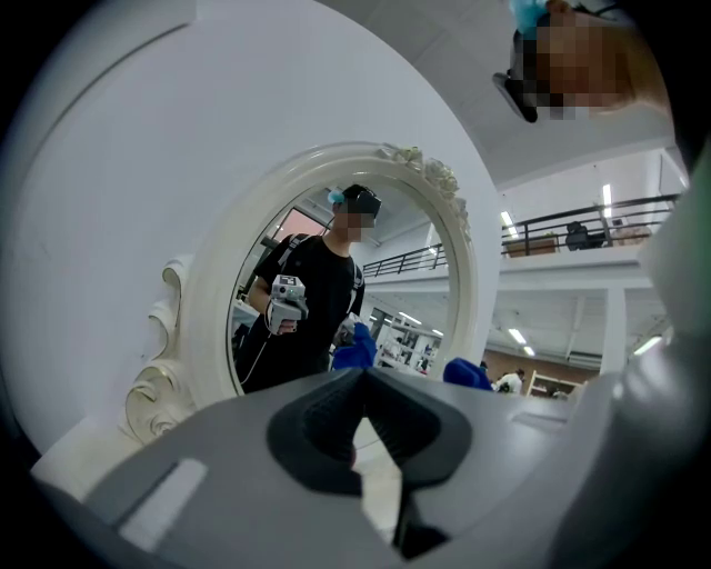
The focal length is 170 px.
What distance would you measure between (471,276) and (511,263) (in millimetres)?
2565

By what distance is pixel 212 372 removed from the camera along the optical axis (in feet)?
0.527

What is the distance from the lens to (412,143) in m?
0.334

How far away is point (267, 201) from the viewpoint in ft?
0.609

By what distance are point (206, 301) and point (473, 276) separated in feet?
1.693

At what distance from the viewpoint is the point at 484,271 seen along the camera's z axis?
498 millimetres

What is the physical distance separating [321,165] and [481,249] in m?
0.548

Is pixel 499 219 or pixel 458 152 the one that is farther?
pixel 499 219

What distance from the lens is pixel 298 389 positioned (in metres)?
0.075

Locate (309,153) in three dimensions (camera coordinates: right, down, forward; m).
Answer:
(-0.074, -0.193, 0.206)

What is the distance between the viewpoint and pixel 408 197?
1.196ft

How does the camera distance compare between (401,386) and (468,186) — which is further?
(468,186)

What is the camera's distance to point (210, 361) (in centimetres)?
16.0

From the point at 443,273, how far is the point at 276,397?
131.85 inches

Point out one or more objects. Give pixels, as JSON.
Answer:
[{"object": "mirror", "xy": [344, 290]}]

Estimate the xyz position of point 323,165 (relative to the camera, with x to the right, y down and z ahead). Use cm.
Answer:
(-5.3, -17.8, 21.7)

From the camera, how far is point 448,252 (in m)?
0.402

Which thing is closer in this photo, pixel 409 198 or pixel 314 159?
pixel 314 159
